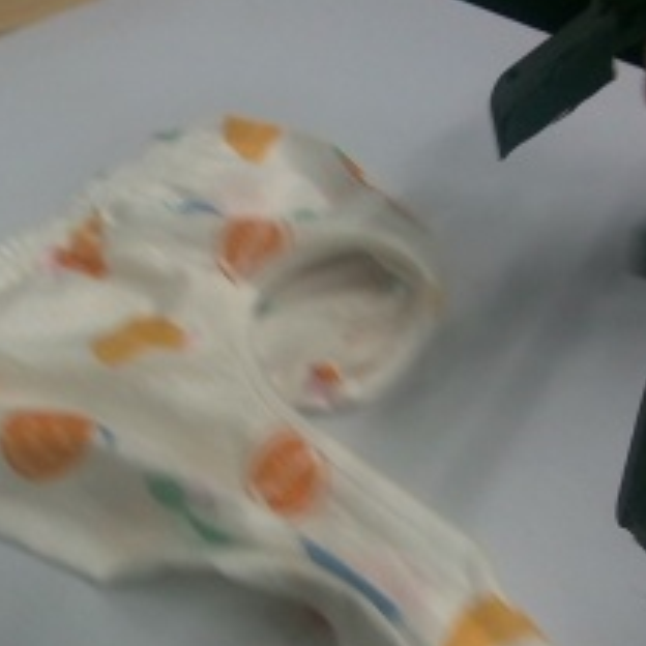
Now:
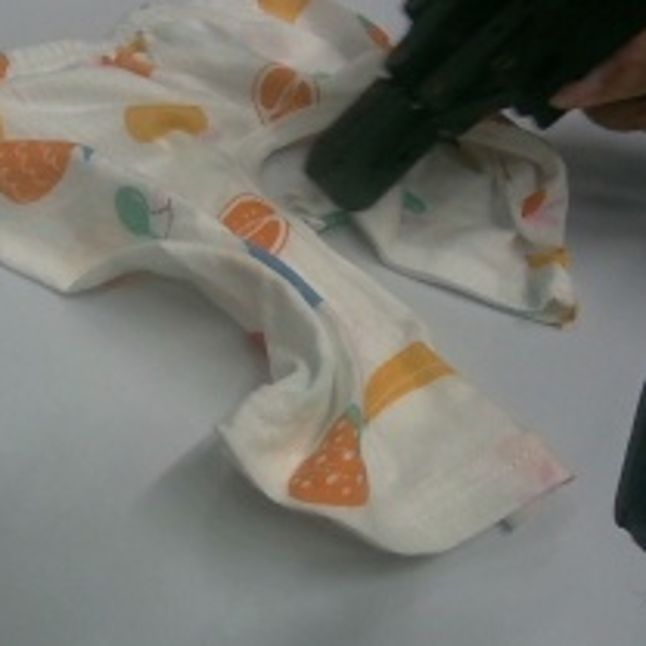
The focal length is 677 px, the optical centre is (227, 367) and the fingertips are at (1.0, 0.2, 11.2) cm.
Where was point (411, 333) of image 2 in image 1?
[474, 576]
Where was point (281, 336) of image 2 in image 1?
[356, 641]
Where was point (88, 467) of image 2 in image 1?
out of view
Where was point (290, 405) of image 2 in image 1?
out of view
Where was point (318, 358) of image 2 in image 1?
out of view
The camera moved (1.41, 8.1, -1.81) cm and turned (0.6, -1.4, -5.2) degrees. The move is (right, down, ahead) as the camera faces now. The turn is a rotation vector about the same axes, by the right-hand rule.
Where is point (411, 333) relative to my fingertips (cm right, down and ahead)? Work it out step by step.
In image 1: (474, 576)
Lens distortion: small
Corrected for the turn = (474, 576) rotated by (-0.6, 1.4, 5.2) degrees = (473, 608)
Disparity in y = 608 - 333 = 275 px
Pixels from centre = 608 - 367 = 241 px
Depth = (focal length * move down - pixels from centre * move ahead) / disparity = (677 * 8.1 - 241 * (-1.81)) / 275 = (5483.7 - (-436.21)) / 275 = 5919.91 / 275 = 21.5 cm
Right of the camera = (x - centre x) * depth / focal length = (411 - 227) * 21.5 / 677 = 5.8 cm
Down from the camera = (y - centre y) * depth / focal length = (333 - 367) * 21.5 / 677 = -1.1 cm
From the fingertips = (right, down, depth) - fingertips = (5.8, -1.1, 21.5) - (1.0, 0.2, 11.2) = (4.8, -1.3, 10.3) cm
Between the fingers? no
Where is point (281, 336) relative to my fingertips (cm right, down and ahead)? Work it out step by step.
In image 1: (356, 641)
Lens distortion: small
Corrected for the turn = (356, 641) rotated by (-0.6, 1.4, 5.2) degrees = (348, 662)
Disparity in y = 662 - 336 = 326 px
Pixels from centre = 662 - 367 = 295 px
Depth = (focal length * move down - pixels from centre * move ahead) / disparity = (677 * 8.1 - 295 * (-1.81)) / 326 = (5483.7 - (-533.95)) / 326 = 6017.65 / 326 = 18.5 cm
Right of the camera = (x - centre x) * depth / focal length = (281 - 227) * 18.5 / 677 = 1.5 cm
Down from the camera = (y - centre y) * depth / focal length = (336 - 367) * 18.5 / 677 = -0.8 cm
From the fingertips = (right, down, depth) - fingertips = (1.5, -0.8, 18.5) - (1.0, 0.2, 11.2) = (0.5, -1.0, 7.3) cm
Between the fingers? no
